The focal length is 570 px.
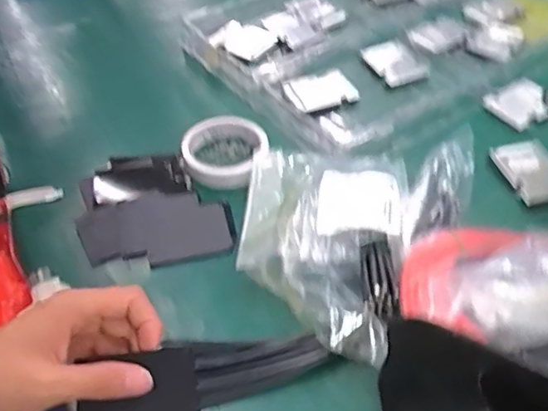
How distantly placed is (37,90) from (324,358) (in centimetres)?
50.6

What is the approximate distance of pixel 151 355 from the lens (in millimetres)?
352

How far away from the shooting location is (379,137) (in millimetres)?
610

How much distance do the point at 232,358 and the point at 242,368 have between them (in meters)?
0.010

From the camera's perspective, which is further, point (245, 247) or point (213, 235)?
point (213, 235)

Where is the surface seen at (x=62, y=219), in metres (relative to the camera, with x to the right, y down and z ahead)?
(-0.212, 0.014, 0.568)

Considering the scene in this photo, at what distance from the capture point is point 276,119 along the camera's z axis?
2.273 feet

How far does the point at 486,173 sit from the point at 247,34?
38.3 centimetres

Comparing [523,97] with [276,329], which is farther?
[523,97]

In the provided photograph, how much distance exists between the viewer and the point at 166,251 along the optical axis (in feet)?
1.872

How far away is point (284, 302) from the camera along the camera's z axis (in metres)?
0.485

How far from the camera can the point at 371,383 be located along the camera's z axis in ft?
1.424

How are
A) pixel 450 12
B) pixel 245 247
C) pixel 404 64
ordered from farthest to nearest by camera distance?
pixel 450 12, pixel 404 64, pixel 245 247

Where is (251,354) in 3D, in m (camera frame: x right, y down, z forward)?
(-0.017, 0.114, 0.438)

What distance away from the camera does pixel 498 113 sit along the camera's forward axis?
66.6 centimetres

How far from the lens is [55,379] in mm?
321

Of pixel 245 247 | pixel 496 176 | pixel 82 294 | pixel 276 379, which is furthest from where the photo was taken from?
pixel 496 176

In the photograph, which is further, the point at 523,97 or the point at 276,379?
the point at 523,97

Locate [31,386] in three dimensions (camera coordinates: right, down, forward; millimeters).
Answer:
(-134, 100, 315)

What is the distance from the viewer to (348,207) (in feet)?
1.643

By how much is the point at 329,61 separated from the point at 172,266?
1.181 ft

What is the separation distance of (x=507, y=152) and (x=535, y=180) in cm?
5.5

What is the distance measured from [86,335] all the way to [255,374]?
138 mm
